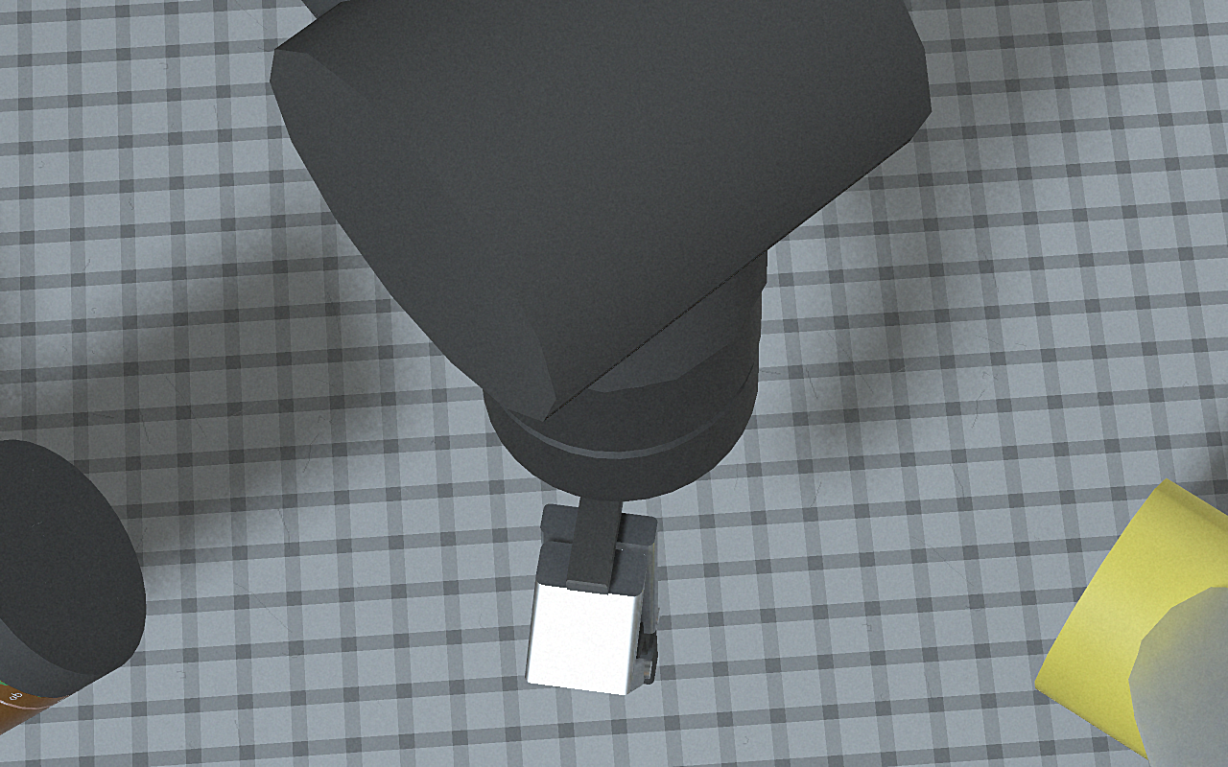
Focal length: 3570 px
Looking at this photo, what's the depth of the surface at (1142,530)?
Roughly 1038 mm
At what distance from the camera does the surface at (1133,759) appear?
Roughly 1141 mm
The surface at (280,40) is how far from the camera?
Roughly 1240 mm
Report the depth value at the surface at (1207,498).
Roughly 1176 mm
